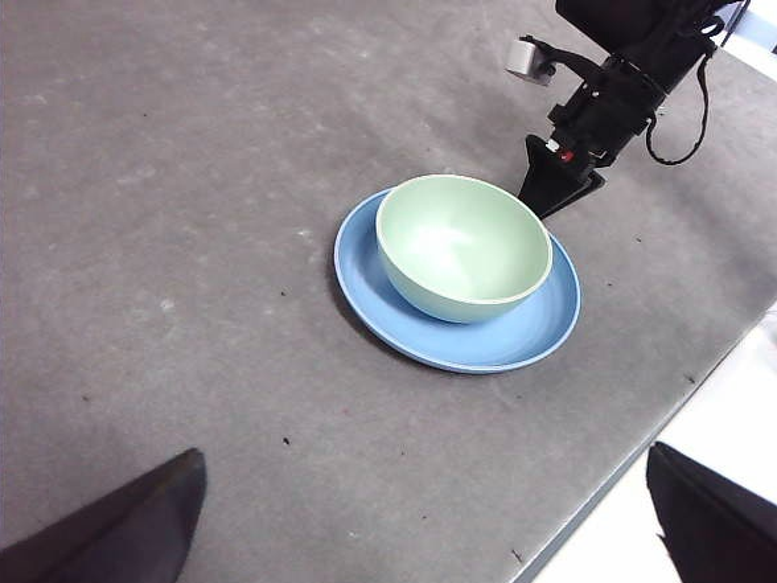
In image terms, the vertical direction the green bowl seen at x=464, y=247 must move to reach the blue plate seen at x=514, y=340 is down.
To be in the horizontal centre of the wrist-camera image, the blue plate seen at x=514, y=340 would need to be nudged to the left.
The gripper lines up with the green bowl seen at x=464, y=247 by moving to the right.
